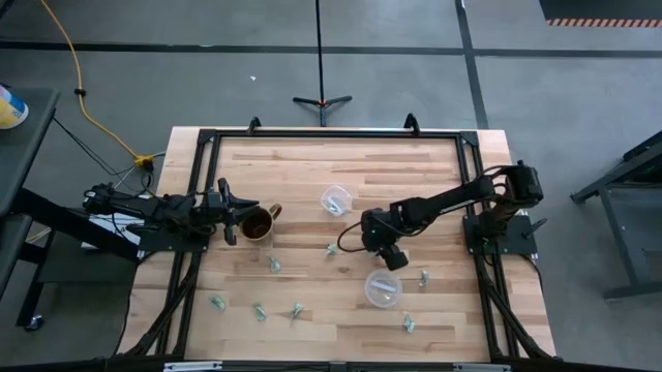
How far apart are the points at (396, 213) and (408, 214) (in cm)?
4.0
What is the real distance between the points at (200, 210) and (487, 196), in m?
0.686
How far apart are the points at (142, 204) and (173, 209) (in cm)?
15.5
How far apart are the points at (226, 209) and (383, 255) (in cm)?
45.8
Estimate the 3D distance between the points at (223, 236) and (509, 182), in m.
0.676
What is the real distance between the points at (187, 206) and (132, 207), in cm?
19.5
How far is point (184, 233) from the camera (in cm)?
91.0
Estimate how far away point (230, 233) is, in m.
0.825
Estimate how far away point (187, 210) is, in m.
0.784
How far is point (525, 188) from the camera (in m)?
0.674
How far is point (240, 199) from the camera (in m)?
0.887
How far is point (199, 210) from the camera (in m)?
0.851
